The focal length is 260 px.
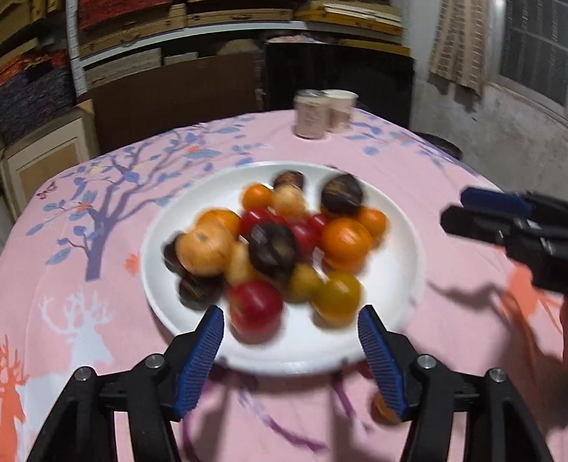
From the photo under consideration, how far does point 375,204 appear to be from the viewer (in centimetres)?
27.9

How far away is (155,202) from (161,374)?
0.300 meters

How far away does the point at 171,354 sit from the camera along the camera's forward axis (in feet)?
0.262

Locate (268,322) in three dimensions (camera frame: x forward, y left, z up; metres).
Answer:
(0.164, 0.010, -0.060)

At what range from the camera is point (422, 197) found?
33.3cm

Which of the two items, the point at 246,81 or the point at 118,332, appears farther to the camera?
the point at 246,81

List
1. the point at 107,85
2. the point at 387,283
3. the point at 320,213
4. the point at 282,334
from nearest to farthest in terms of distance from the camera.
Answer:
the point at 282,334 < the point at 387,283 < the point at 320,213 < the point at 107,85

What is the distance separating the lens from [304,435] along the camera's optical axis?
0.432ft

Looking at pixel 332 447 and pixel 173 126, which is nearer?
pixel 332 447

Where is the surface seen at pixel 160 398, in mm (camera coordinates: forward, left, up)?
(60, 37, -49)

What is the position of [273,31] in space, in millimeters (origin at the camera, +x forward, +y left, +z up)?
(1090, 63, 1065)

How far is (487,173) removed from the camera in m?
1.166

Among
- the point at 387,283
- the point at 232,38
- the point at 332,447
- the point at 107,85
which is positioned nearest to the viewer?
the point at 332,447

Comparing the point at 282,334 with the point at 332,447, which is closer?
the point at 332,447

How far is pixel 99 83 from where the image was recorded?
879 mm

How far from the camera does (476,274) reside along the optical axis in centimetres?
22.2

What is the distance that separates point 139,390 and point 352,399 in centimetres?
14.7

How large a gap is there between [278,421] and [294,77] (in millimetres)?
1340

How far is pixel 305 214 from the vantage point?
0.257 m

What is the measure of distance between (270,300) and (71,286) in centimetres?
23.4

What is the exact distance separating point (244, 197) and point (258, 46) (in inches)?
51.37

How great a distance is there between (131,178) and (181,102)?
0.901 meters

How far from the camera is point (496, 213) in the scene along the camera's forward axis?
0.106m
